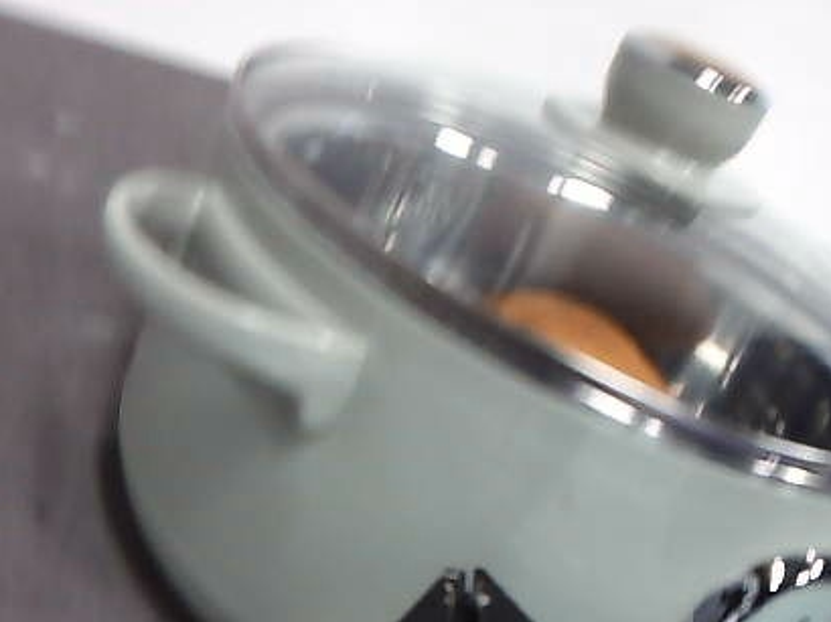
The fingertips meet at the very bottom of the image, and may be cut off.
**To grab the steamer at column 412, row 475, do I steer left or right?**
Should be left.

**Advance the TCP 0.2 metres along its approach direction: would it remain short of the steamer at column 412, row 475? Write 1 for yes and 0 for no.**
0

